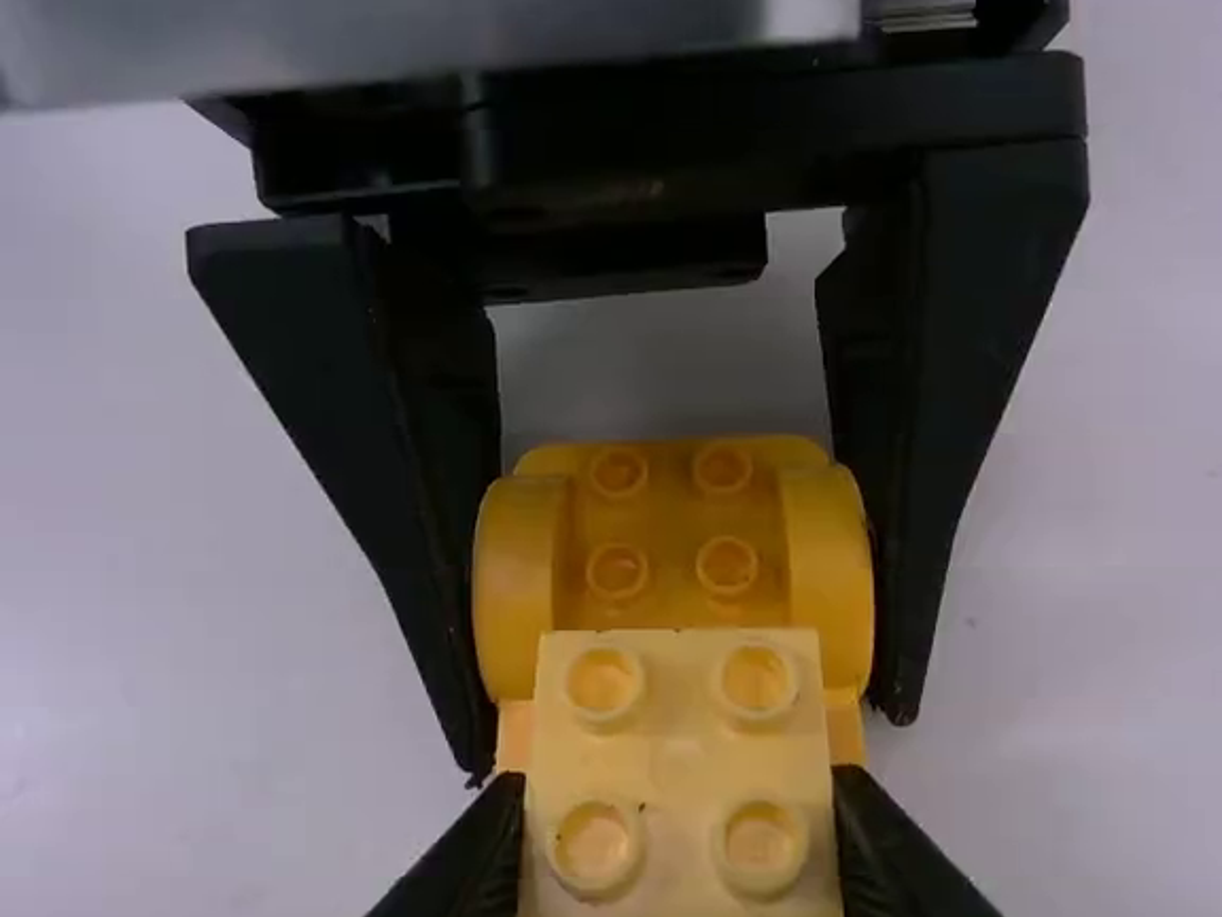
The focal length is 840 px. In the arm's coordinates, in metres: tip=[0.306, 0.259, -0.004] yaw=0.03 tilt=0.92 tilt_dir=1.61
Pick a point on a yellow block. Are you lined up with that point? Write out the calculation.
Yellow block: pixel (675, 879)
Going straight down, the gripper lands at: (687, 818)
Offset right in the picture ~ -0.001 m
Offset up in the picture ~ -0.007 m
Picture right, in the arm's axes = (cos(yaw), sin(yaw)) = (cos(0.03), sin(0.03)) = (1.000, 0.030)
Picture up, in the arm's axes = (-sin(yaw), cos(yaw)) = (-0.030, 1.000)
Move = offset right * picture right + offset up * picture up = -0.001 * (1.000, 0.030) + (-0.007) * (-0.030, 1.000) = (-0.001, -0.007) m
New position = tip + move = (0.306, 0.259) + (-0.001, -0.007) = (0.305, 0.252) m
Length of the move = sqrt((-0.001)**2 + (-0.007)**2) = 0.007 m
Lined up (within 0.02 m)? 0.007 < 0.02, so yes
